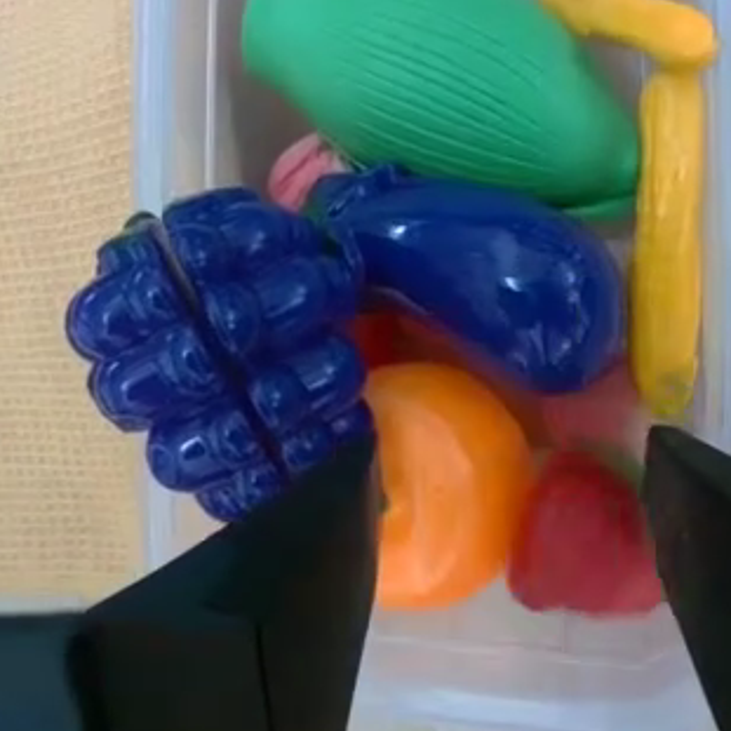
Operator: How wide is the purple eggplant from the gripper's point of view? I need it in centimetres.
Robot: 2.8 centimeters
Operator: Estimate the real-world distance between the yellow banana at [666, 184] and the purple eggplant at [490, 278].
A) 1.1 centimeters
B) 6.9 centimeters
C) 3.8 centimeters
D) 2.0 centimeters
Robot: C
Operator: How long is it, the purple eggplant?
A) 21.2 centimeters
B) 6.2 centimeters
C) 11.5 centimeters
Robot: B
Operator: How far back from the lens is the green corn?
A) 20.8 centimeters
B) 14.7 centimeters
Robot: B
